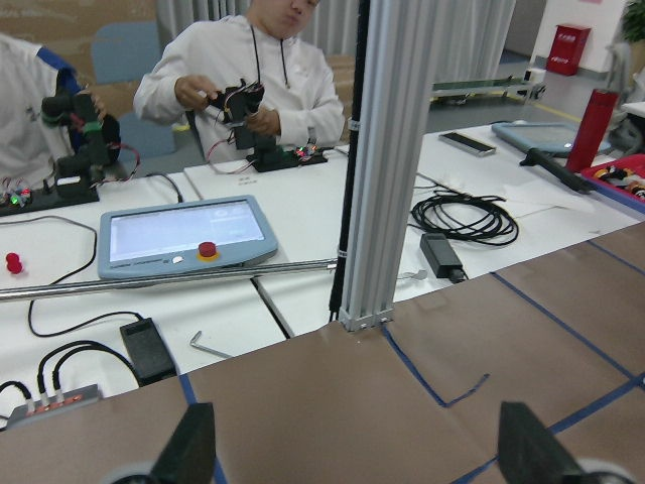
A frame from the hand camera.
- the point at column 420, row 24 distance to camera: 41 cm.
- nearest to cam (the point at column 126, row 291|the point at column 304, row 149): The point at column 126, row 291.
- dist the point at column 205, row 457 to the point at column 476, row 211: 100 cm.
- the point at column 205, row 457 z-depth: 13 cm.
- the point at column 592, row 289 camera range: 71 cm.
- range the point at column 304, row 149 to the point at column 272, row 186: 20 cm.
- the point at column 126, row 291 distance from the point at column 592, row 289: 73 cm.
